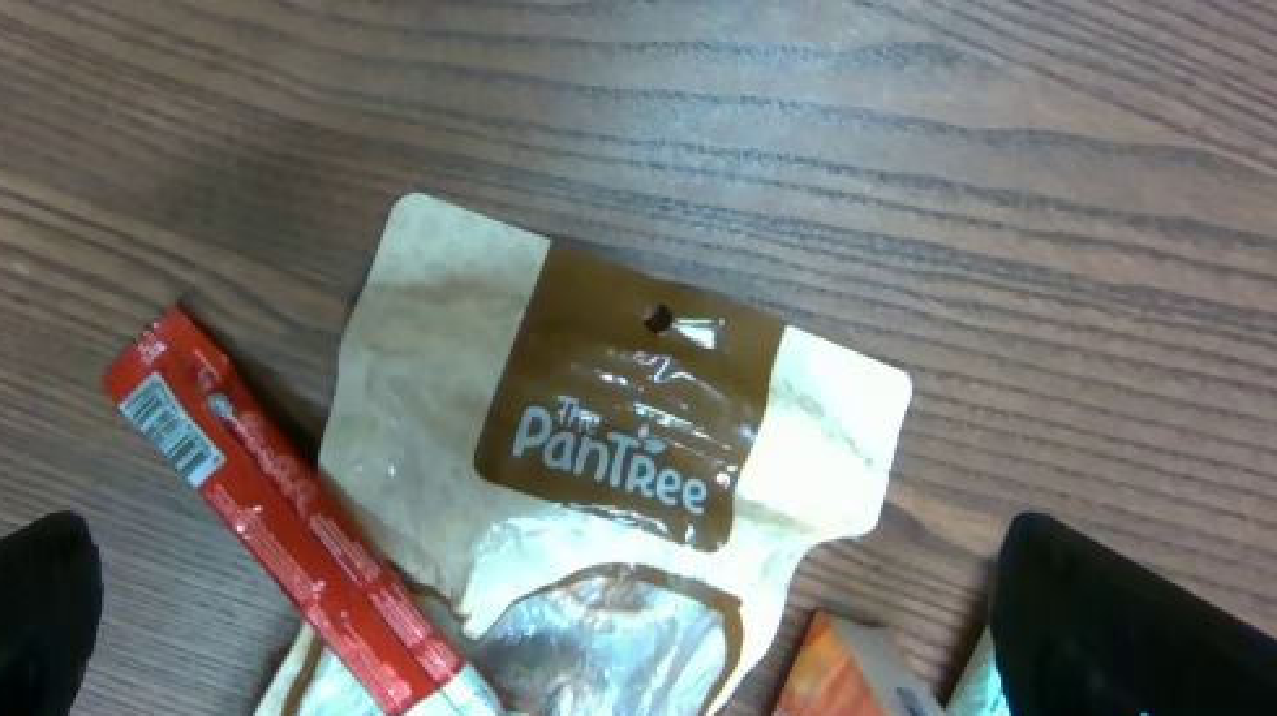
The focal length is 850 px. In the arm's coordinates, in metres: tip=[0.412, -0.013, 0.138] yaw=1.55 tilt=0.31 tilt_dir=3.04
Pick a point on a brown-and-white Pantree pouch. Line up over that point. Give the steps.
Brown-and-white Pantree pouch: at (600, 446)
Going straight down, the gripper lands at: (514, 318)
Gap right in the picture ≈ 0.022 m
Gap up in the picture ≈ -0.032 m
Picture right, in the arm's axes = (cos(yaw), sin(yaw)) = (cos(1.55), sin(1.55)) = (0.021, 1.000)
Picture up, in the arm's axes = (-sin(yaw), cos(yaw)) = (-1.000, 0.021)
Move = gap right × picture right + gap up × picture up = 0.022 × (0.021, 1.000) + (-0.032) × (-1.000, 0.021) = (0.032, 0.021) m
New position = tip + move = (0.412, -0.013) + (0.032, 0.021) = (0.444, 0.008) m
Distance to move = √(0.032² + 0.021²) = 0.038 m
Lined up to begin with (within 0.02 m)? 0.038 ≥ 0.02, so no
